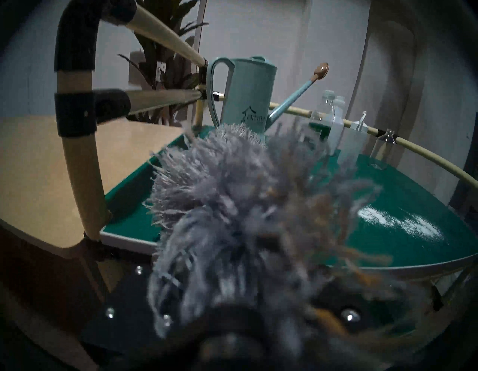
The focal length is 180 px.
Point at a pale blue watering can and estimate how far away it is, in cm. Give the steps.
Position in the image: (248, 93)
Endpoints: (261, 134), (268, 61)
Size in pixels = sqrt((268 - 261)^2 + (134 - 61)^2) = 73 px
Actual size: about 15.8 cm
Depth = focal length * actual size / size in pixels = 180 * 15.8 / 73 = 39.0 cm
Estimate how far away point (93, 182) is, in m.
0.146
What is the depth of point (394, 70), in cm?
139.1
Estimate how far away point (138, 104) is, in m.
0.205
